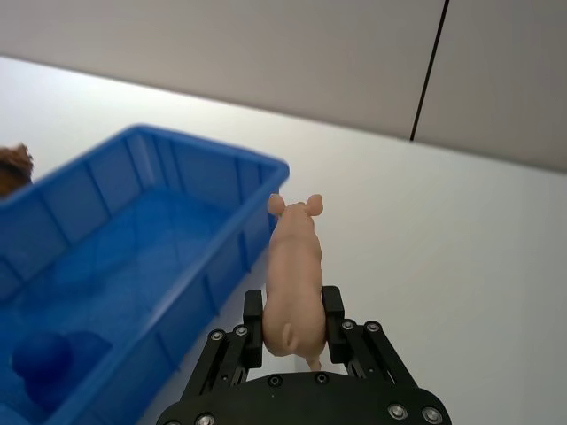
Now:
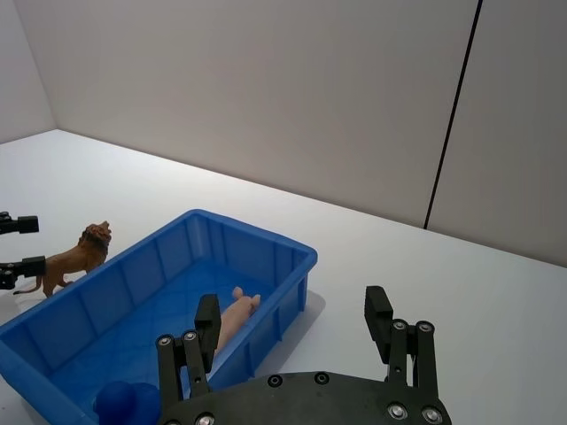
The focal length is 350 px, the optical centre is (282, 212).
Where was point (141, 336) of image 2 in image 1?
[80, 279]
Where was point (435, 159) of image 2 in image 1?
[425, 55]
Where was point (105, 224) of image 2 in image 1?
[21, 147]
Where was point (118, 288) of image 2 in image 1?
[43, 223]
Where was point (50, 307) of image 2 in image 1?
out of view
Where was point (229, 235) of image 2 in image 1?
[182, 154]
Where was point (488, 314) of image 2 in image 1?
[485, 228]
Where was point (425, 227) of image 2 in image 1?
[412, 138]
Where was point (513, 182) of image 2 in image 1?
[516, 77]
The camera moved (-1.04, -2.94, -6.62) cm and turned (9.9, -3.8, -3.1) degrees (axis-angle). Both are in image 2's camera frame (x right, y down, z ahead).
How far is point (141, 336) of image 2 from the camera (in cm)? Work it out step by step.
Same point in image 1: (80, 279)
Lens distortion: small
Without the rotation = (80, 279) rotated by (-9.9, 3.8, 3.1) degrees = (97, 330)
Shift in x = 97 − 141 = -44 px
Pixels from centre = 97 − 282 = -185 px
Depth = (focal length × move right − pixels from centre × move ahead) / shift = (350 × (-1.04) − (-185) × (-6.62)) / (-44) = (-364 − 1224.7) / (-44) = -1588.7 / (-44) = 36.1 cm
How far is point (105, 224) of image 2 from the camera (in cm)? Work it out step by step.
Same point in image 1: (21, 147)
Lens distortion: small
Without the rotation = (21, 147) rotated by (-9.9, 3.8, 3.1) degrees = (62, 197)
Shift in x = 62 − 105 = -43 px
Pixels from centre = 62 − 282 = -220 px
Depth = (focal length × move right − pixels from centre × move ahead) / shift = (350 × (-1.04) − (-220) × (-6.62)) / (-43) = (-364 − 1456.4) / (-43) = -1820.4 / (-43) = 42.3 cm
